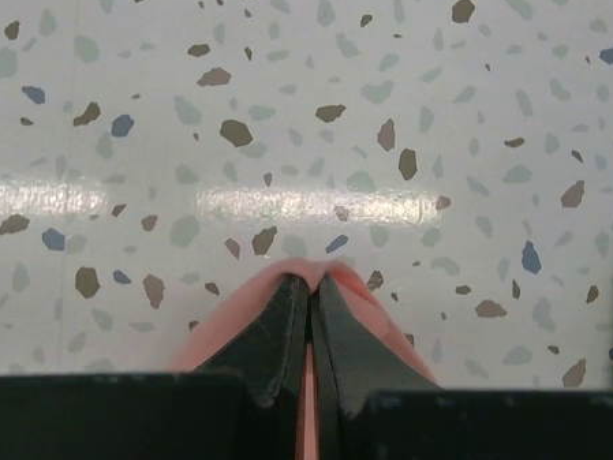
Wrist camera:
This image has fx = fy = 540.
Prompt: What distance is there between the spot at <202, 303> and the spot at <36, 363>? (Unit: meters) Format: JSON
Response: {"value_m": 0.105}

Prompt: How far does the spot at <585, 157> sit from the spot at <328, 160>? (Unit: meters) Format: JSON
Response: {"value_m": 0.176}

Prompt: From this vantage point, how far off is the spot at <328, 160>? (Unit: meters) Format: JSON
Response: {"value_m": 0.345}

